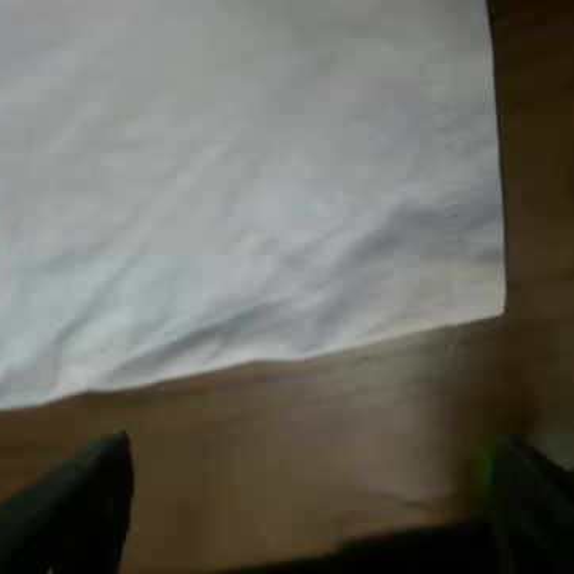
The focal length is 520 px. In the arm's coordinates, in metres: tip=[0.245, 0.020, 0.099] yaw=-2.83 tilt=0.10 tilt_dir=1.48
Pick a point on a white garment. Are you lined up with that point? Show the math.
White garment: at (149, 190)
Going straight down, the gripper lands at: (325, 227)
Gap right in the image ≈ -0.065 m
Gap up in the image ≈ 0.013 m
Image right, in the arm's axes = (cos(yaw), sin(yaw)) = (cos(-2.83), sin(-2.83)) = (-0.952, -0.307)
Image up, in the arm's axes = (-sin(yaw), cos(yaw)) = (0.307, -0.952)
Move = gap right · image right + gap up · image up = -0.065 · (-0.952, -0.307) + 0.013 · (0.307, -0.952) = (0.066, 0.008) m
New position = tip + move = (0.245, 0.020) + (0.066, 0.008) = (0.311, 0.028) m
Length of the move = √(0.066² + 0.008²) = 0.066 m
Lined up (within 0.02 m)? 0.066 ≥ 0.02, so no
